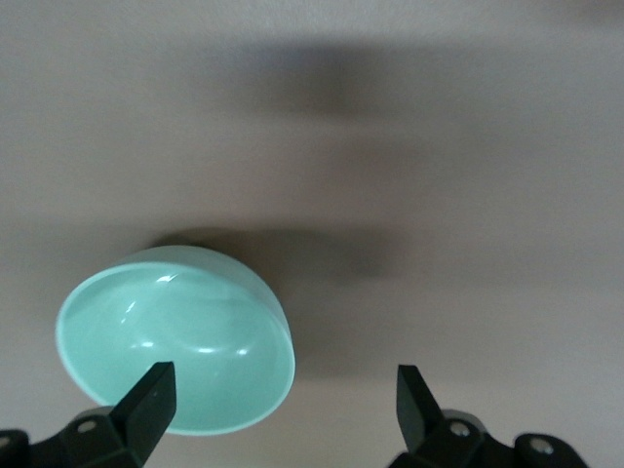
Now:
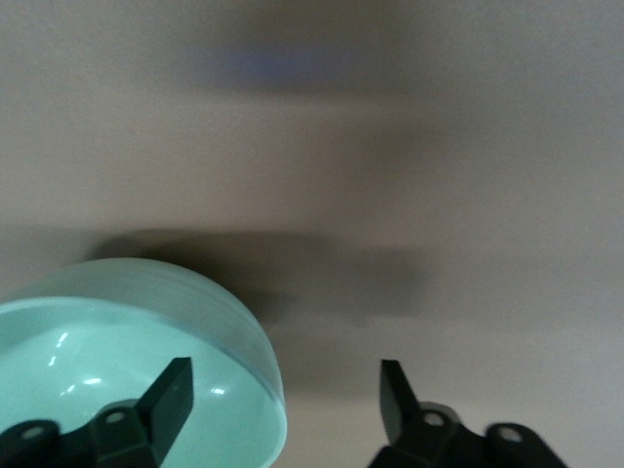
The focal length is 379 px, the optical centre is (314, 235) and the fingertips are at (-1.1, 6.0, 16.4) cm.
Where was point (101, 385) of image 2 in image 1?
[154, 346]
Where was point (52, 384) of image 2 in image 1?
[121, 341]
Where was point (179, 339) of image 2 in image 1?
[211, 314]
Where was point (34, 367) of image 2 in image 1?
[108, 326]
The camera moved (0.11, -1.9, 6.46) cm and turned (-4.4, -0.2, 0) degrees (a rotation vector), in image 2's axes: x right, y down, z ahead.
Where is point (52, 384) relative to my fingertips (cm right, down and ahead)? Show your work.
Same point in image 1: (121, 341)
Lens distortion: small
With the camera's turn undone = (121, 341) rotated by (4.4, 0.2, 0) degrees = (126, 310)
Disparity in x = 126 - 52 = 74 px
Pixels from centre = 126 - 314 = -188 px
Depth = (focal length × move right - pixels from centre × move ahead) / disparity = (379 × 0.11 - (-188) × 6.46) / 74 = (41.69 - (-1214.48)) / 74 = 1256.17 / 74 = 17.0 cm
Right of the camera ≈ -12.0 cm
Down from the camera ≈ 6.7 cm
From the fingertips = (right, down, depth) - fingertips = (-12.0, 6.7, 17.0) - (-1.1, 6.0, 16.4) = (-10.9, 0.7, 0.6) cm
Is that point where the fingertips would close? no
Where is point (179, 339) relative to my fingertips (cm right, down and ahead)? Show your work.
Same point in image 1: (211, 314)
Lens distortion: small
With the camera's turn undone = (211, 314) rotated by (4.4, 0.2, 0) degrees = (214, 284)
Disparity in y = 284 - 339 = -55 px
Pixels from centre = 284 - 235 = 49 px
Depth = (focal length × move down - pixels from centre × move ahead) / disparity = (379 × (-1.9) - 49 × 6.46) / (-55) = (-720.1 - 316.54) / (-55) = -1036.64 / (-55) = 18.8 cm
Right of the camera = (x - centre x) × depth / focal length = (179 - 314) × 18.8 / 379 = -6.7 cm
Down from the camera = (y - centre y) × depth / focal length = (339 - 235) × 18.8 / 379 = 5.2 cm
From the fingertips = (right, down, depth) - fingertips = (-6.7, 5.2, 18.8) - (-1.1, 6.0, 16.4) = (-5.6, -0.8, 2.4) cm
Is that point where the fingertips would close? no
